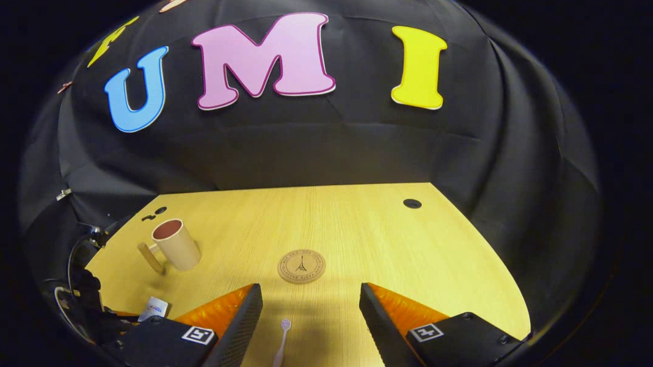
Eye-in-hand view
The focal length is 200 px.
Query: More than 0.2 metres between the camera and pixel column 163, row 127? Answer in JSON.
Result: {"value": true}
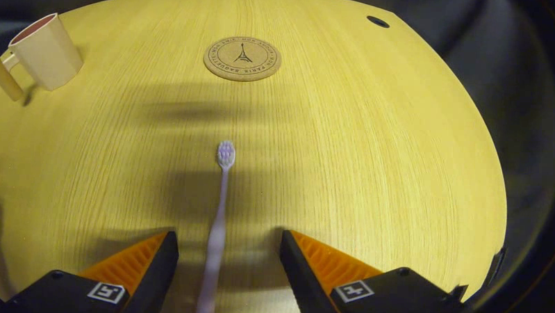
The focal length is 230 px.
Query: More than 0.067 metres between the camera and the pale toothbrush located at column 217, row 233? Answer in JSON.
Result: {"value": true}
